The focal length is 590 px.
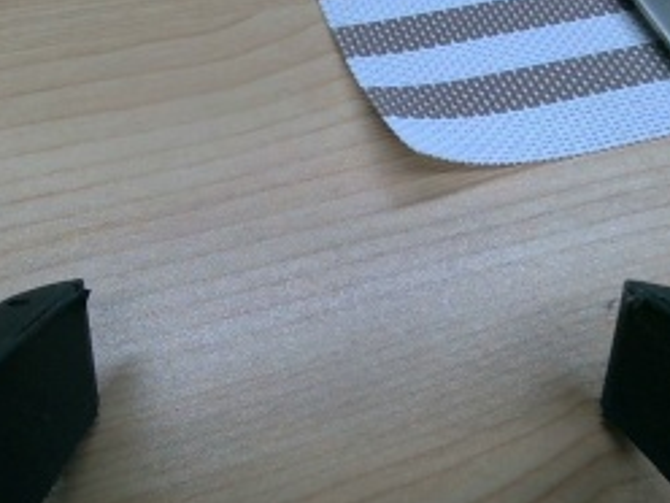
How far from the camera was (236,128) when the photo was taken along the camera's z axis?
0.126 m

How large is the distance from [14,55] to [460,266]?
11.1cm

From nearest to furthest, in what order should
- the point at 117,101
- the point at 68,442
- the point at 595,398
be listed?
1. the point at 68,442
2. the point at 595,398
3. the point at 117,101

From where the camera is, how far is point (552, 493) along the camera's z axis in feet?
0.310

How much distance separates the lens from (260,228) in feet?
0.377

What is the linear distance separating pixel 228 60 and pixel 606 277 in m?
0.093

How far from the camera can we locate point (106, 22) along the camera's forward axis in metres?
0.140

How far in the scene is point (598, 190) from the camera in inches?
4.90

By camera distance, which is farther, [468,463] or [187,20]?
[187,20]

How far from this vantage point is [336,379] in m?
0.101

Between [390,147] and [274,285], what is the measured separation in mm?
40

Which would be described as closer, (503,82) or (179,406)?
(179,406)

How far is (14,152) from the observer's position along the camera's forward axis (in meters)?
0.120

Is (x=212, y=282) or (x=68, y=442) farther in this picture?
(x=212, y=282)

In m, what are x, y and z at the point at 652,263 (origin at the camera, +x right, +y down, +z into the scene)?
(0.061, 0.002, 0.117)

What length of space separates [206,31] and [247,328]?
0.076 m

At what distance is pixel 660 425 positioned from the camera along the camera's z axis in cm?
8.0

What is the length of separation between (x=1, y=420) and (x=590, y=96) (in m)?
0.131

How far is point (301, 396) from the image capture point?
0.327 ft

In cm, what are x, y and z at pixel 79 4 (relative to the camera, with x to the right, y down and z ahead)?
(-6.3, -6.1, 14.2)

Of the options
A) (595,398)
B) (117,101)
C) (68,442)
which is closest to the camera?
(68,442)

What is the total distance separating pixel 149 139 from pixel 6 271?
40mm

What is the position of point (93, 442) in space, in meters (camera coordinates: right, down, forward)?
(-0.040, 0.032, 0.093)
